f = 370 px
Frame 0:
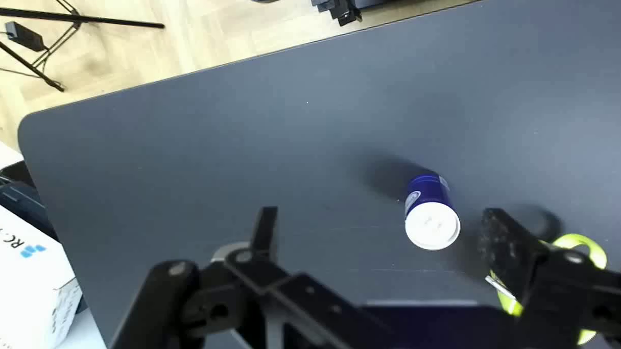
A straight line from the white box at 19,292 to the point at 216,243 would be sixty-nine centimetres long.
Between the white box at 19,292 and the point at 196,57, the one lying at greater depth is the point at 196,57.
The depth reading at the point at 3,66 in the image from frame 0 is one hundred fifty-six centimetres.
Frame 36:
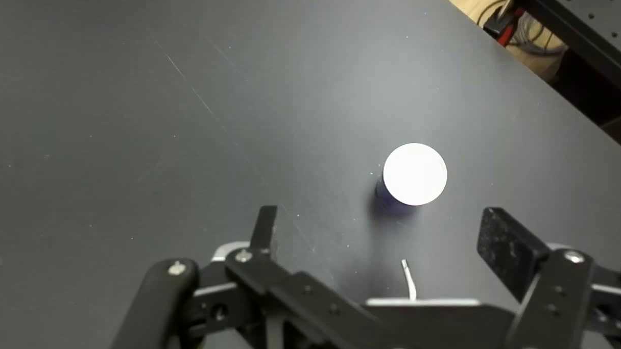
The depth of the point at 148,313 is nine centimetres.
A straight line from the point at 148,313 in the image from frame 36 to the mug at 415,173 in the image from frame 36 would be twenty-six centimetres long.
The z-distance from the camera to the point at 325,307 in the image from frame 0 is nine centimetres.
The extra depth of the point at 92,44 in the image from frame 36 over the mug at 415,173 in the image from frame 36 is eighteen centimetres.
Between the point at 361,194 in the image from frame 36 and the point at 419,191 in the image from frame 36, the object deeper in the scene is the point at 361,194 in the image from frame 36.
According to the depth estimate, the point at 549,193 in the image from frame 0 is forty-four centimetres from the camera.
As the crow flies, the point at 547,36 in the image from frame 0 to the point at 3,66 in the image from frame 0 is one hundred ninety-five centimetres.
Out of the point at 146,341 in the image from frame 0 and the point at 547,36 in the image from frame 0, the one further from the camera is the point at 547,36 in the image from frame 0.
